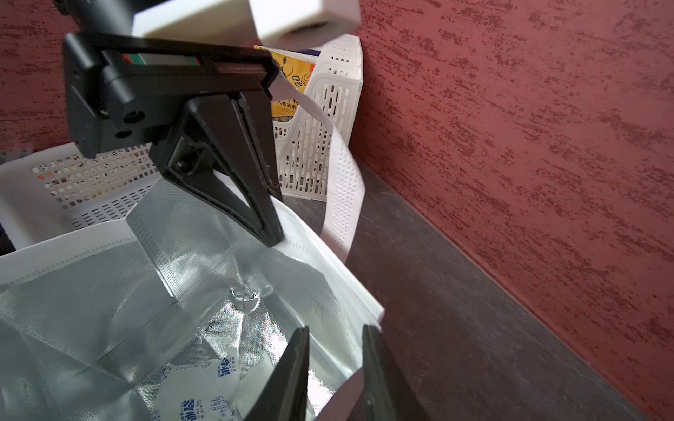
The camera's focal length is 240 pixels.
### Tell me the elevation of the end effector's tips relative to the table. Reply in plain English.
The tips are 0.300 m up.

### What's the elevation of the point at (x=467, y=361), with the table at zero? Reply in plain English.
Its height is 0.000 m.

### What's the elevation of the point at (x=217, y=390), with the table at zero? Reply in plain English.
Its height is 0.032 m.

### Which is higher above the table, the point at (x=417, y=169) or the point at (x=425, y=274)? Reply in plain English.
The point at (x=417, y=169) is higher.

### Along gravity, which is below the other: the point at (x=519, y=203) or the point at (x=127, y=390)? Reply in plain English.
The point at (x=127, y=390) is lower.

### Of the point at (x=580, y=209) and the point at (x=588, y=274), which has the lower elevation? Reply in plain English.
It's the point at (x=588, y=274).

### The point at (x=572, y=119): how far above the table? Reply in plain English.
Its height is 0.298 m.

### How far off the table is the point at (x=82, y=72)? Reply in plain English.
It's 0.361 m up.

